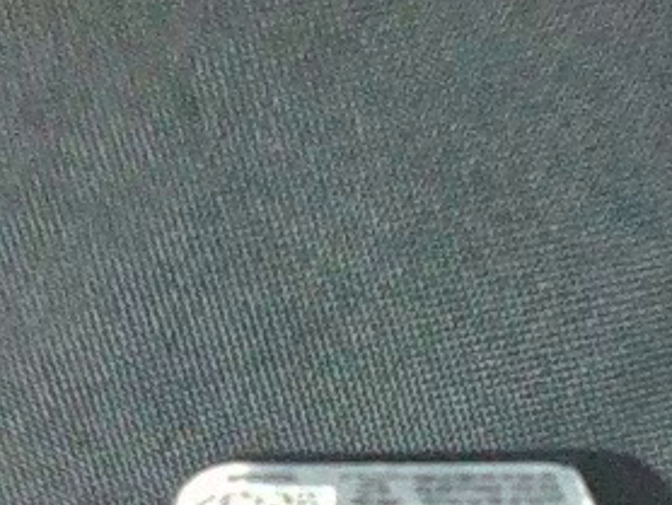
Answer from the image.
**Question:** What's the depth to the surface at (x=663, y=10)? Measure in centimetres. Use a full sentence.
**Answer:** In camera coordinates, the surface at (x=663, y=10) has a depth of 30.6 centimetres.

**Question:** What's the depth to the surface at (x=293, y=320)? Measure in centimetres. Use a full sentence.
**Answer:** In camera coordinates, the surface at (x=293, y=320) has a depth of 31.3 centimetres.

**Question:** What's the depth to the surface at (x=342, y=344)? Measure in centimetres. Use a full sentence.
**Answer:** In camera coordinates, the surface at (x=342, y=344) has a depth of 31.3 centimetres.

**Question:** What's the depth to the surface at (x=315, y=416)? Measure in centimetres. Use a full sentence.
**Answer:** In camera coordinates, the surface at (x=315, y=416) has a depth of 31.5 centimetres.

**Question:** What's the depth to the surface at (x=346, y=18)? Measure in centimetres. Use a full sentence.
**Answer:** In camera coordinates, the surface at (x=346, y=18) has a depth of 30.7 centimetres.

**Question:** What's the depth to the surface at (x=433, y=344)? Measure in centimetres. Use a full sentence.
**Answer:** In camera coordinates, the surface at (x=433, y=344) has a depth of 31.3 centimetres.

